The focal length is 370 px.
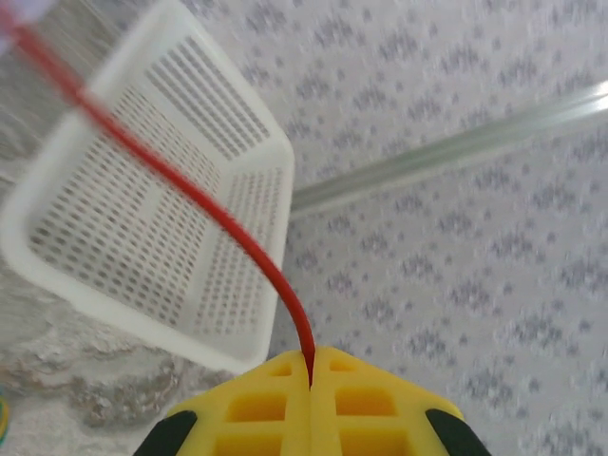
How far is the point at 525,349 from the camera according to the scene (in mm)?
427

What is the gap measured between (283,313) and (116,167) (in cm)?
35.6

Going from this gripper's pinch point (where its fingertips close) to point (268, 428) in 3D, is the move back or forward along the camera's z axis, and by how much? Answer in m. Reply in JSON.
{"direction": "back", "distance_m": 0.034}

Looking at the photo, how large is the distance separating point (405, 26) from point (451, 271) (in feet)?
1.080

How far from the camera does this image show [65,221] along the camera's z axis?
0.339 meters

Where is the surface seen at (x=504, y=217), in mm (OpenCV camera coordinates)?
(281, -16, 519)

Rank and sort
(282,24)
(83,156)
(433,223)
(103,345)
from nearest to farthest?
(103,345) < (83,156) < (282,24) < (433,223)

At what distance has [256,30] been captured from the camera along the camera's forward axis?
474mm

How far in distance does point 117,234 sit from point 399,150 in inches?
18.07

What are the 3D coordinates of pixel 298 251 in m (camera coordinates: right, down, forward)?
(-0.012, 0.043, 0.694)

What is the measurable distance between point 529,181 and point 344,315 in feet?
1.091

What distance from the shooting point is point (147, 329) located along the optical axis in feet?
0.895

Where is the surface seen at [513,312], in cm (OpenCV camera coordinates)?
(25.6, 10.3, 45.3)

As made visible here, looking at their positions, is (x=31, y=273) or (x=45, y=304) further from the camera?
(x=45, y=304)

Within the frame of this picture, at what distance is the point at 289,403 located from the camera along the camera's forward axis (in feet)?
0.219

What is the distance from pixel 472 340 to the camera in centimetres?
46.2

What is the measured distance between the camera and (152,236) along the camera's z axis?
420 mm

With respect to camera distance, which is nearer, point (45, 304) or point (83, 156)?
point (45, 304)

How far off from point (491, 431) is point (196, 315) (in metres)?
0.355

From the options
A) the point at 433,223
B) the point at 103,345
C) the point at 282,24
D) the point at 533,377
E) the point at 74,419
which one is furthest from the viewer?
the point at 433,223

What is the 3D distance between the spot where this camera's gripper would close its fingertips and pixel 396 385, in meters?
0.028

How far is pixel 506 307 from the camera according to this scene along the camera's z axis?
0.460m

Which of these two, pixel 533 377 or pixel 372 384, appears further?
pixel 533 377

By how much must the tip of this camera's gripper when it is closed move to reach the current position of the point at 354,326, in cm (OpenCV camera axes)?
(7.3, 11.2, 46.4)

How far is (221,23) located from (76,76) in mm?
185

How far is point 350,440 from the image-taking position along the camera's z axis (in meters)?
0.059

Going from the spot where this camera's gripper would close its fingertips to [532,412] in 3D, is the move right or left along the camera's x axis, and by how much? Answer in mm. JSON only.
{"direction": "right", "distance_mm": 243}
